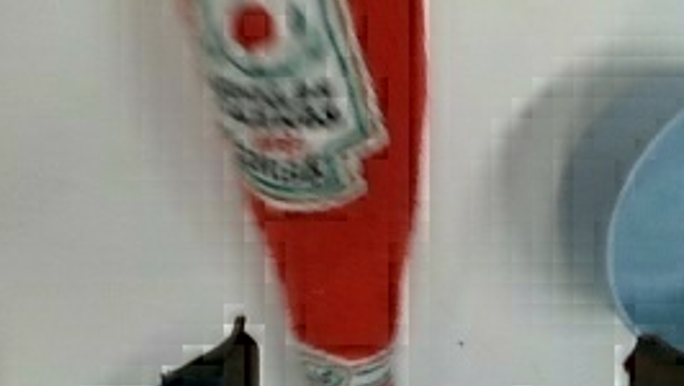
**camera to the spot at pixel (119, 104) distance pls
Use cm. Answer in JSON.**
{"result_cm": 29.7}

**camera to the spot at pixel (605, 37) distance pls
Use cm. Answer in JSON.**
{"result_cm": 31.0}

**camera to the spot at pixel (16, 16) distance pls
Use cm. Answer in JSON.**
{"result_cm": 28.9}

